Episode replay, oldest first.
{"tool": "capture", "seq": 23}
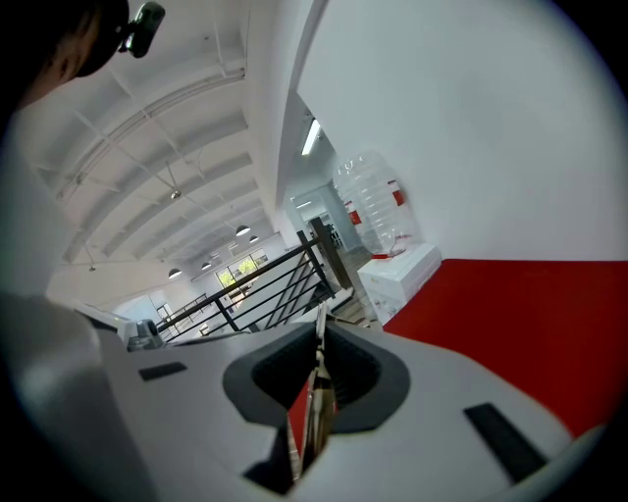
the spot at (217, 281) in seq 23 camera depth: 5.22 m
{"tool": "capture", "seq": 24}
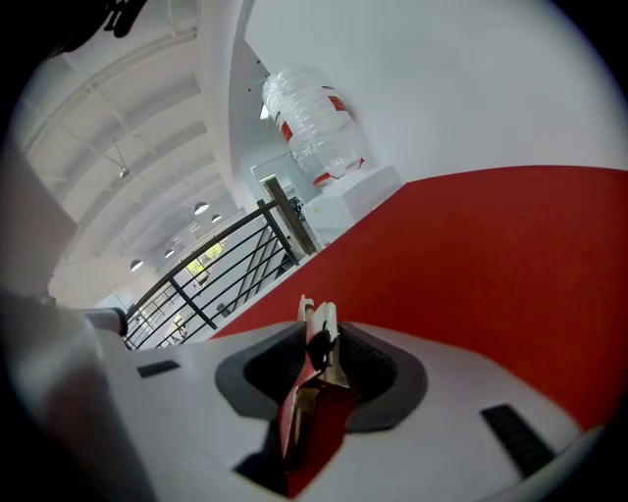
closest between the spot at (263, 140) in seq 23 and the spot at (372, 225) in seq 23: The spot at (372, 225) in seq 23
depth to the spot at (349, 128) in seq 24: 0.40 m
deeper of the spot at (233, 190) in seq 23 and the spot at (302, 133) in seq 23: The spot at (233, 190) in seq 23
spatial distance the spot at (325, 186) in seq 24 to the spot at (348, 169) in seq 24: 0.10 m
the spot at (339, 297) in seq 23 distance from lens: 2.17 m
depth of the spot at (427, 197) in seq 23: 0.50 m
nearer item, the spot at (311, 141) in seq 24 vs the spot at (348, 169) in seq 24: The spot at (311, 141) in seq 24
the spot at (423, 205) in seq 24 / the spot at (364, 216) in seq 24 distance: 0.16 m
